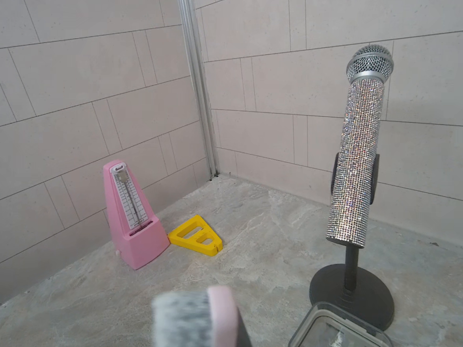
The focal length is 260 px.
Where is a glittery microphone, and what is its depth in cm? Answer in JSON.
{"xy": [370, 66], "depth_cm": 31.1}
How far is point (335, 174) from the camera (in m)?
0.312
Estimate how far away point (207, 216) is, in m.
0.678
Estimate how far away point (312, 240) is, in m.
0.538
